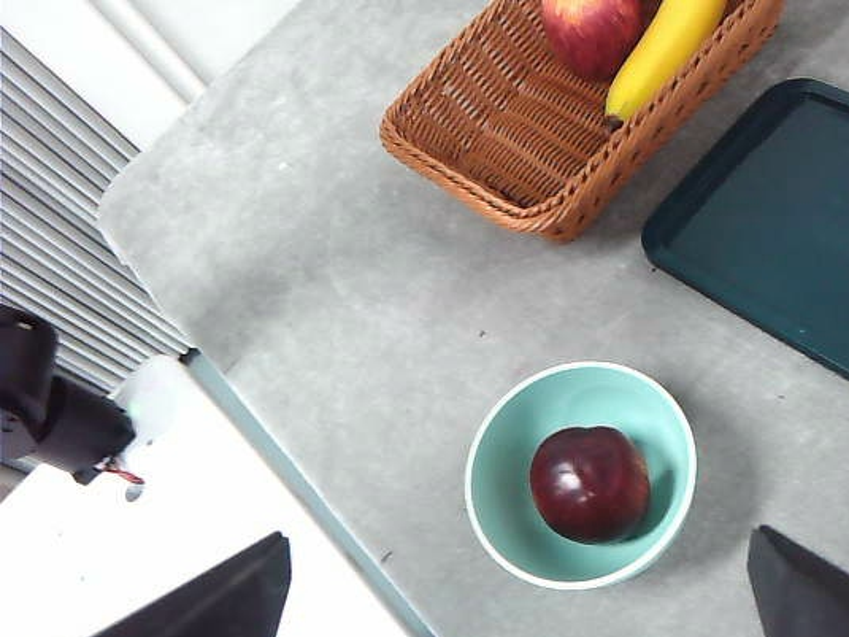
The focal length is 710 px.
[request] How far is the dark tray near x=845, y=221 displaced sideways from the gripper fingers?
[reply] 191 millimeters right
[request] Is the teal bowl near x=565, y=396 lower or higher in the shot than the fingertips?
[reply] higher
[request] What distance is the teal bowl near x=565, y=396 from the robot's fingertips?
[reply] 279 millimeters
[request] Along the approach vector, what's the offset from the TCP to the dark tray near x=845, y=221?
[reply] 324 millimeters
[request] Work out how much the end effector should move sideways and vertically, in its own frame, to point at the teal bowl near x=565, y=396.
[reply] 25 millimeters right / 82 millimeters down
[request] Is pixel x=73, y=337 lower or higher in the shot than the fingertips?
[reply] higher
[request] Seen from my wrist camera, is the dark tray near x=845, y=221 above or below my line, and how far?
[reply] 5 millimeters up
